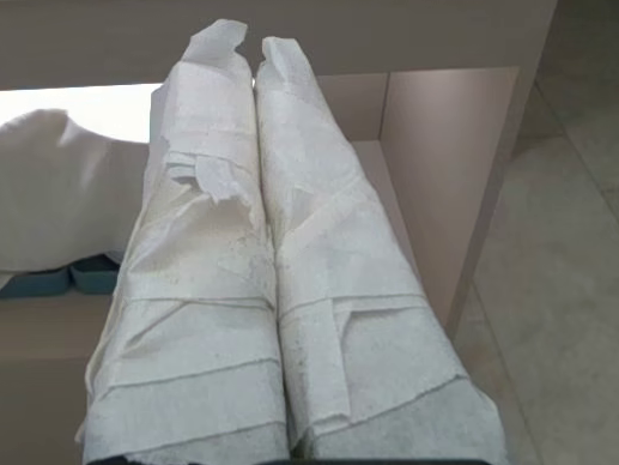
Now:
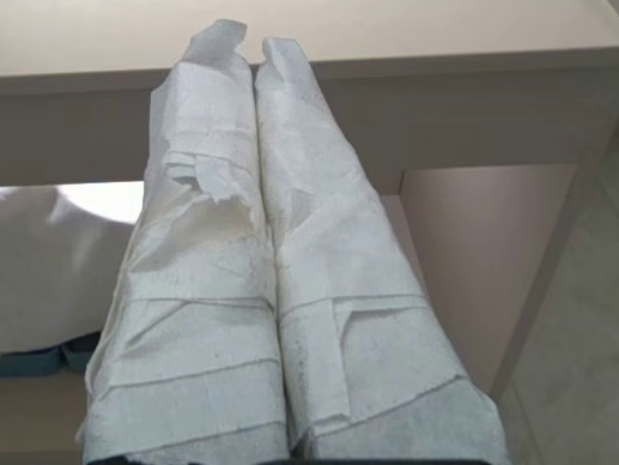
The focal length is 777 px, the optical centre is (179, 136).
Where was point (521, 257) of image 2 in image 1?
[476, 163]
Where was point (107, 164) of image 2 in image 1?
[113, 66]
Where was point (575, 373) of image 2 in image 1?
[547, 315]
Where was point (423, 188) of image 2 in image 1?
[398, 127]
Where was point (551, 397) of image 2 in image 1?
[524, 337]
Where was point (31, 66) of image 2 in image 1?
out of view
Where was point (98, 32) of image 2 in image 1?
out of view
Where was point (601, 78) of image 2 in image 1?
out of view
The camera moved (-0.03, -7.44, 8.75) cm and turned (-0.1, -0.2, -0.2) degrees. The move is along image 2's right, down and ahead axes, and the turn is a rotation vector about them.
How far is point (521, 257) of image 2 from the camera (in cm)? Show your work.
In image 1: (476, 163)
Lens distortion: small
Without the rotation = (476, 163) rotated by (0.1, 0.2, 0.2) degrees = (479, 163)
Parallax in y = 163 - 257 = -94 px
Pixels from centre = 163 - 136 = 27 px
Depth = (focal length × move down - pixels from centre × move ahead) / parallax = (777 × (-7.44) - 27 × 8.75) / (-94) = (-5780.88 - 236.25) / (-94) = -6017.13 / (-94) = 64.0 cm
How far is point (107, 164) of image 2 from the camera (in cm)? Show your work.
In image 1: (113, 66)
Lens distortion: small
Without the rotation = (113, 66) rotated by (0.1, 0.2, 0.2) degrees = (116, 64)
Parallax in y = 64 - 164 = -100 px
Pixels from centre = 64 - 136 = -72 px
Depth = (focal length × move down - pixels from centre × move ahead) / parallax = (777 × (-7.44) - (-72) × 8.75) / (-100) = (-5780.88 - (-630)) / (-100) = -5150.88 / (-100) = 51.5 cm
